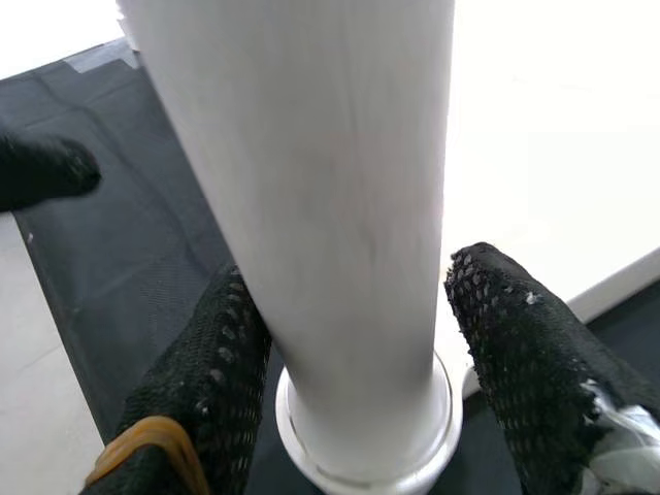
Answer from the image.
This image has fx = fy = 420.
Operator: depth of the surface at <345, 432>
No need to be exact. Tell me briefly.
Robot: Roughly 9 cm.
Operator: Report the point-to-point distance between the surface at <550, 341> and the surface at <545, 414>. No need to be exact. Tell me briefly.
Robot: approx 1 cm
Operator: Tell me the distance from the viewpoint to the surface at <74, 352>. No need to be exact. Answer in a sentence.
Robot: It's roughly 24 cm from the lens.
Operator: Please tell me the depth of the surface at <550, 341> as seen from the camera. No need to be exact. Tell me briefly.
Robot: Depth: 6 cm.
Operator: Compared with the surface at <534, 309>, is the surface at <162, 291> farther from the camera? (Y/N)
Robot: Y
